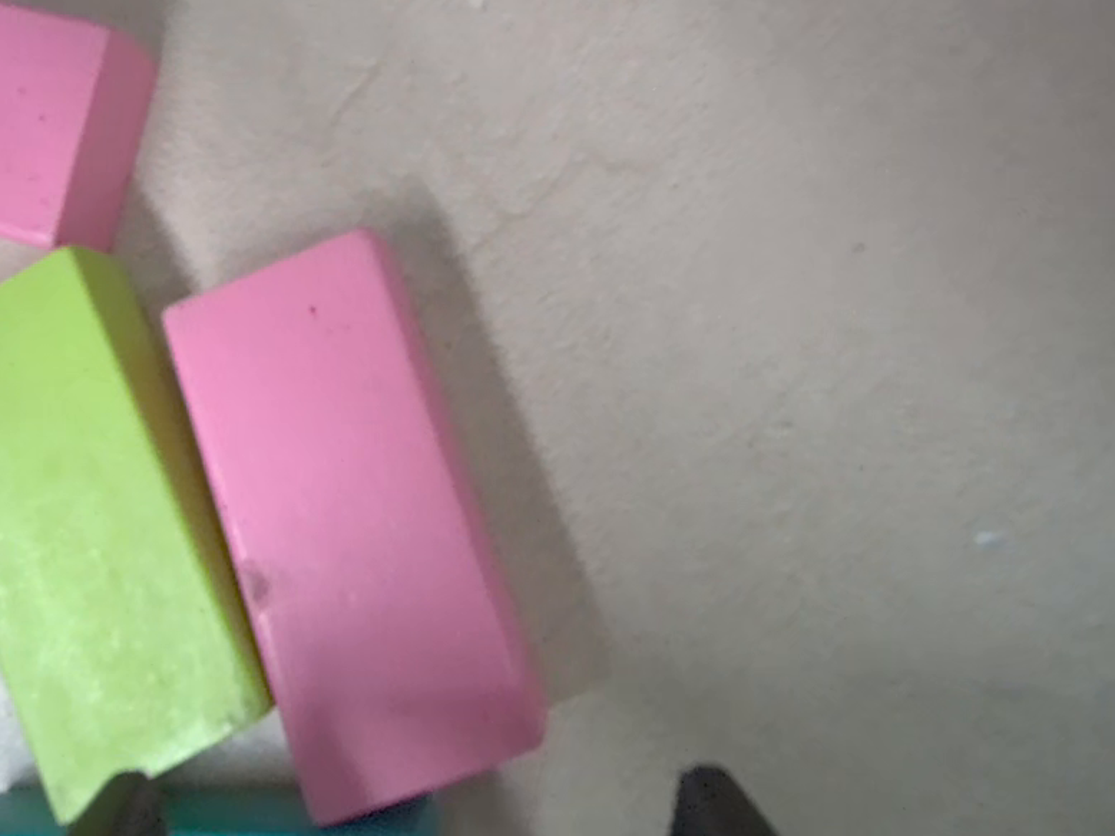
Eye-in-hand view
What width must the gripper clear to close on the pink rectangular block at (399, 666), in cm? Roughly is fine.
Close to 3 cm.
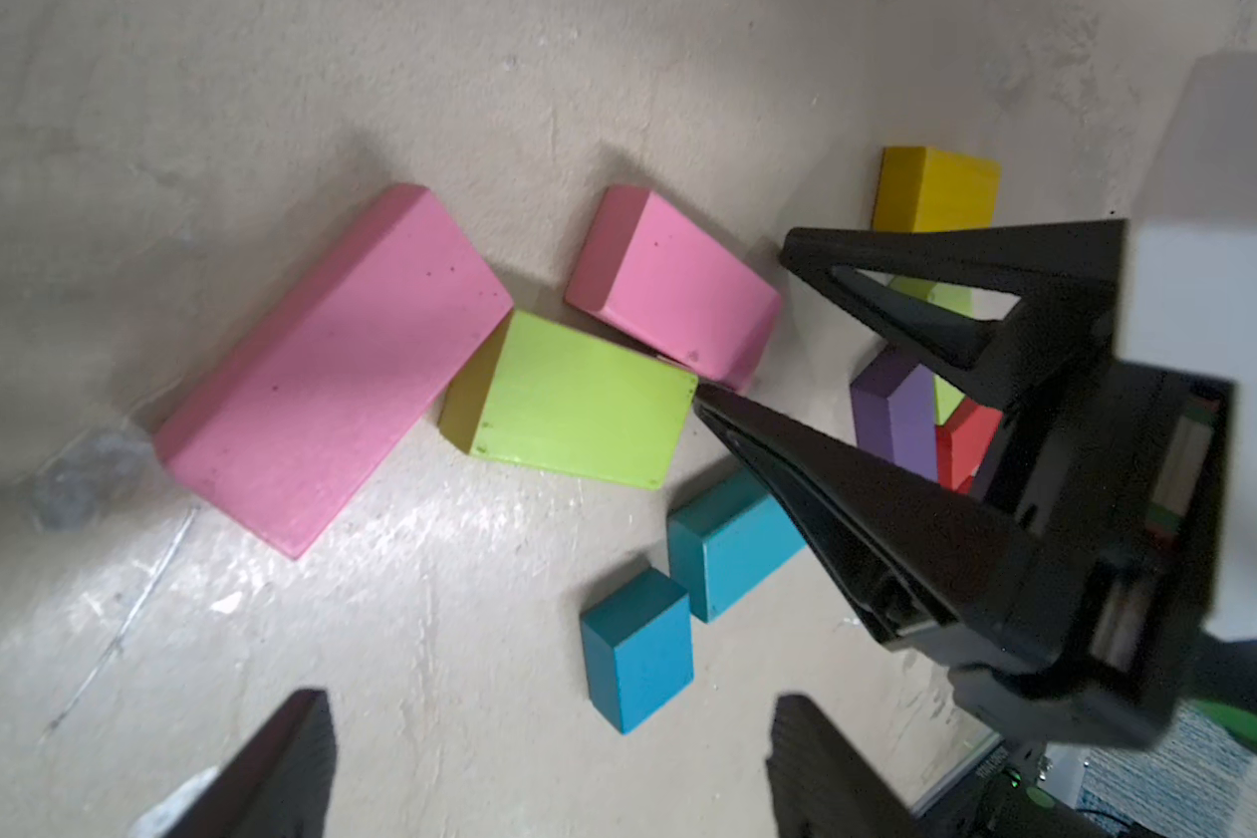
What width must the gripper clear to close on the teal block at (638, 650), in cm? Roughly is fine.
Close to 3 cm.
